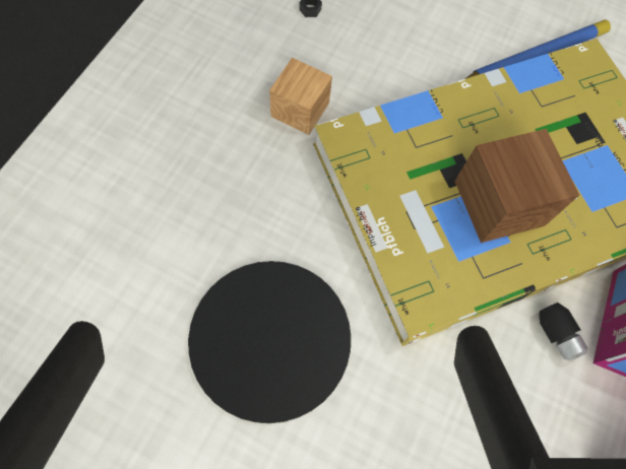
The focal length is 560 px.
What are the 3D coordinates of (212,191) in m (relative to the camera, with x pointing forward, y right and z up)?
(0.391, -0.070, 0.030)

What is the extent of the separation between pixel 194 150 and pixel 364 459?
0.782ft

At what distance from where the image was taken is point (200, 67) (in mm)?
430

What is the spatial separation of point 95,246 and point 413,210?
8.39 inches

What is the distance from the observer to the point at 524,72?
41.0 cm

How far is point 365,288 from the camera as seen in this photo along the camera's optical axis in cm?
36.9

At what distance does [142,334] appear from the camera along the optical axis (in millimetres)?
352

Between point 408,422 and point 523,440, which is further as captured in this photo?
point 408,422

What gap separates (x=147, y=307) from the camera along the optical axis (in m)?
0.36

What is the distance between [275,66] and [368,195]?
0.14m

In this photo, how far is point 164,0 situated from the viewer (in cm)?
45.3

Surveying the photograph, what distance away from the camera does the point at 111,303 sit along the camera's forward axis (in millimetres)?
359

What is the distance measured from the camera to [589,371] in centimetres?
35.5

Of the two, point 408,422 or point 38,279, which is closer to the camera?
point 408,422

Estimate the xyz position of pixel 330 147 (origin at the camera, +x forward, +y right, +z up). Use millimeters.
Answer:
(380, 12, 59)

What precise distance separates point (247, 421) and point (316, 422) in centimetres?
4.2

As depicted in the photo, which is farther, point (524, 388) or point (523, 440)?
point (524, 388)
